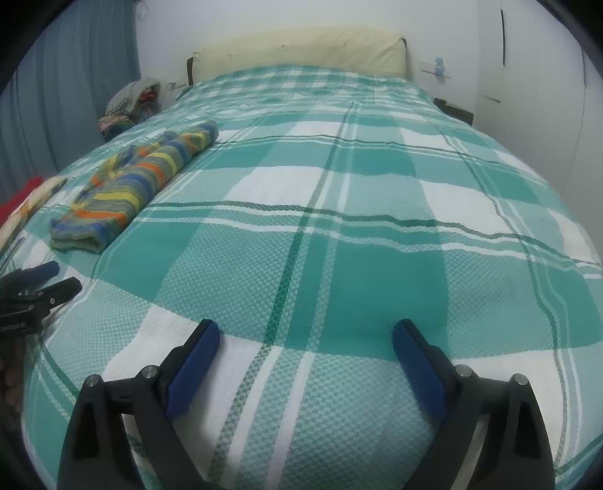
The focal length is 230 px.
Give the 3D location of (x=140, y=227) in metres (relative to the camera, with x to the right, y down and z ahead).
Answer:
(-0.137, -0.027, 0.156)

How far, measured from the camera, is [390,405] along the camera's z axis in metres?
0.067

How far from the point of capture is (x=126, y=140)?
596 millimetres

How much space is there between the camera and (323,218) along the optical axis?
146mm

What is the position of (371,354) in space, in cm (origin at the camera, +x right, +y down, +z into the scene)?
(2.5, 3.6, 8.2)

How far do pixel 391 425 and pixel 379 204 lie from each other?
0.448 feet

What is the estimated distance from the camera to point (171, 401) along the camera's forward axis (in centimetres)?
5.1

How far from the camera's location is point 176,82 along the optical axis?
4.846ft

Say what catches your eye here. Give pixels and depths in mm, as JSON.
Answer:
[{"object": "garment", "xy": [139, 184], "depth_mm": 185}]

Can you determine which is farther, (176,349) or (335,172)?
(335,172)

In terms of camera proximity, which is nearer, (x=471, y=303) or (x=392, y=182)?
(x=471, y=303)

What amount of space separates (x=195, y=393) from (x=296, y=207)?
0.128 m

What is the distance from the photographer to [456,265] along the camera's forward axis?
10.9cm

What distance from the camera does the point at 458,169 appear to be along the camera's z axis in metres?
0.201

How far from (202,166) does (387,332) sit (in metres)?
0.248

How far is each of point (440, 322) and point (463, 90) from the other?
204.6 cm

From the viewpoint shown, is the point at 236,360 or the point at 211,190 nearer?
the point at 236,360

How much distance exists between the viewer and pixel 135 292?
0.355ft
